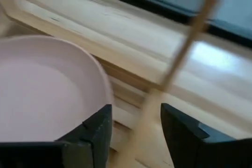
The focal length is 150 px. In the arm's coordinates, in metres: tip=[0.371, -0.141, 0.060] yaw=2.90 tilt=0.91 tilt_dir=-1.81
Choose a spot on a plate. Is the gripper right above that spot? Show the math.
Plate: pixel (32, 89)
Going straight down, the gripper lands at: (133, 131)
Offset right in the picture ≈ -0.120 m
Offset up in the picture ≈ 0.048 m
Picture right, in the arm's axes = (cos(yaw), sin(yaw)) = (cos(2.90), sin(2.90)) = (-0.971, 0.239)
Picture up, in the arm's axes = (-sin(yaw), cos(yaw)) = (-0.239, -0.971)
Move = offset right × picture right + offset up × picture up = -0.120 × (-0.971, 0.239) + 0.048 × (-0.239, -0.971) = (0.105, -0.075) m
New position = tip + move = (0.371, -0.141) + (0.105, -0.075) = (0.476, -0.216) m
Distance to move = √(0.105² + (-0.075)²) = 0.129 m
Lined up (within 0.02 m)? 0.129 ≥ 0.02, so no
